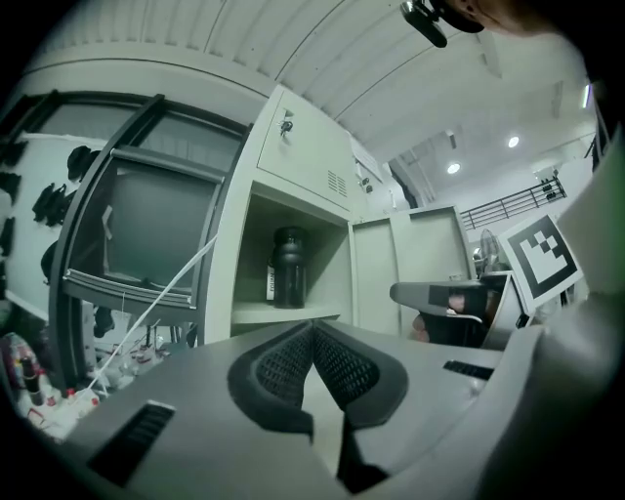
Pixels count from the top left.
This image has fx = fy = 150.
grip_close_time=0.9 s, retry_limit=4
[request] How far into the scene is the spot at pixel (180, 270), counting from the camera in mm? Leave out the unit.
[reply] 696
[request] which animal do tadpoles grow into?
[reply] Tadpoles grow into frogs or toads.
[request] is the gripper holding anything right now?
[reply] No, the gripper doesn't appear to be holding anything.
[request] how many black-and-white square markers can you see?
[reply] Just one
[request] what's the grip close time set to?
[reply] The grip close time is 0.9 s.
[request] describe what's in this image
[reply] A fisheye view over a gripper with black textured fingers facing an open pale locker compartment that has a dark bottle inside, with a window to the left and a black-and-white marker to the right.
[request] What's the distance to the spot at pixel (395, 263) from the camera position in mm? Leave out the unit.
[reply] 296
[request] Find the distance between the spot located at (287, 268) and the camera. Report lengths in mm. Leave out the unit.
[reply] 332
